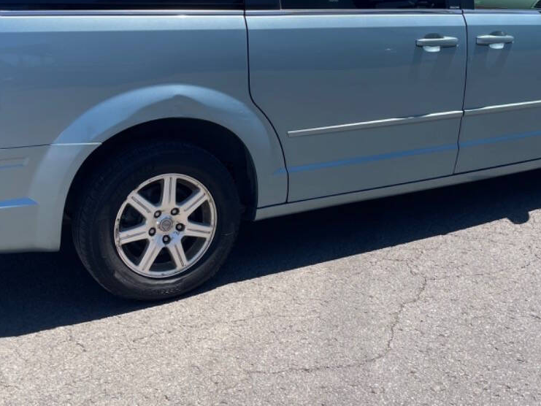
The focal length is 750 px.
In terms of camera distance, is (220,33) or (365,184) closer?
(220,33)

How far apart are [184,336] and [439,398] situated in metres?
1.16

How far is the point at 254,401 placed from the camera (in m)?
2.97

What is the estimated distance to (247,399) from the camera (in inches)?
117

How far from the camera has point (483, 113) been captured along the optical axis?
4401mm

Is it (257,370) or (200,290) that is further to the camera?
(200,290)

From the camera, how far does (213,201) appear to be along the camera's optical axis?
3721mm

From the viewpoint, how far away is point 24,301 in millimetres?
3797

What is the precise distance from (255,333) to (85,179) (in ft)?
3.46

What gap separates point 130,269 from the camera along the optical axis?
360 centimetres

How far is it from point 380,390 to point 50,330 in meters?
1.54

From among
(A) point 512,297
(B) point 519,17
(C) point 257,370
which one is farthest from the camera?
(B) point 519,17

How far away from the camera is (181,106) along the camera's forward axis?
345 centimetres

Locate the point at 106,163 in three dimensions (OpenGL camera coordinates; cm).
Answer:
(-75, 18, -342)

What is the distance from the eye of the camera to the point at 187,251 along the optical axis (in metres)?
3.78

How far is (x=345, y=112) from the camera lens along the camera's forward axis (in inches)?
155

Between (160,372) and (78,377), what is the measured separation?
334mm

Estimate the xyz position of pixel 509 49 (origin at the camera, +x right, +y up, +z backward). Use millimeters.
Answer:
(1415, 907, -4377)

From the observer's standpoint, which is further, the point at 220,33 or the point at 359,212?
the point at 359,212

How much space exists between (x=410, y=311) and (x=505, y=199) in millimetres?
1880

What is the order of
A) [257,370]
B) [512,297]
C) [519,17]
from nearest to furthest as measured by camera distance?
[257,370] < [512,297] < [519,17]

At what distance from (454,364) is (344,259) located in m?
1.16

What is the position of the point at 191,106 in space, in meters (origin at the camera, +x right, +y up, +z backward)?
(-0.37, 0.45, -3.47)
